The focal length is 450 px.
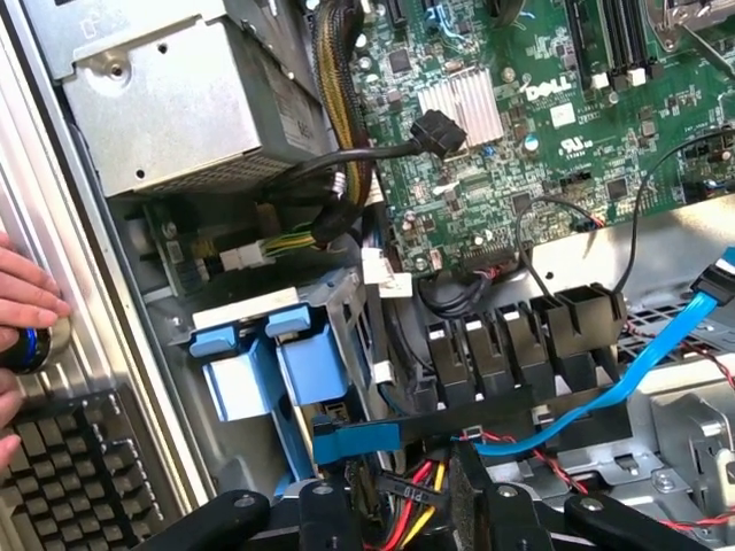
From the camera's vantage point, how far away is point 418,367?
270 millimetres

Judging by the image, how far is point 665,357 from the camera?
23.4 centimetres

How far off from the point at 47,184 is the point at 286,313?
0.949 ft

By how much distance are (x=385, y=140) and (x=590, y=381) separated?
187 millimetres

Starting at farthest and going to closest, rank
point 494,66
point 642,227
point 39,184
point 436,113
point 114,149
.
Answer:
point 39,184, point 642,227, point 494,66, point 436,113, point 114,149

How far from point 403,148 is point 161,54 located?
105 mm

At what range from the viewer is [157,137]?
159 mm

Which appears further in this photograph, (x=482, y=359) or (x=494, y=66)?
(x=494, y=66)

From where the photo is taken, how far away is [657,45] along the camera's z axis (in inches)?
10.53

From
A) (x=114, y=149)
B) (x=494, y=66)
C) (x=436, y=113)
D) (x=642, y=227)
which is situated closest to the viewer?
(x=114, y=149)

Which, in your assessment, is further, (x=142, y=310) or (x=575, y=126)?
(x=575, y=126)

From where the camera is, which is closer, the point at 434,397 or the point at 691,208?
the point at 434,397

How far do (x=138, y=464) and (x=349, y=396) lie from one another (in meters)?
0.26

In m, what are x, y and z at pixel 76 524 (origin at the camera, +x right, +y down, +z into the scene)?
(-0.233, 0.196, 0.359)

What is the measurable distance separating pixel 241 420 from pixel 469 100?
224 millimetres

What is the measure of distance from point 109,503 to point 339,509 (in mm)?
353

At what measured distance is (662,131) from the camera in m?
0.28

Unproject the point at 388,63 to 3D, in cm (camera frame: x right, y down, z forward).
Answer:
(1.4, -13.8, 28.5)

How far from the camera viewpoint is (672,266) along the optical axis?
303mm

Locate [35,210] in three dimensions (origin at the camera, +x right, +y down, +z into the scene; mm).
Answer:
(-261, -55, 352)

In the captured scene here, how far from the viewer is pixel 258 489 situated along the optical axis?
0.23m

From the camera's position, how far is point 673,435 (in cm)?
20.7

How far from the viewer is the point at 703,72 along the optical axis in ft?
0.88
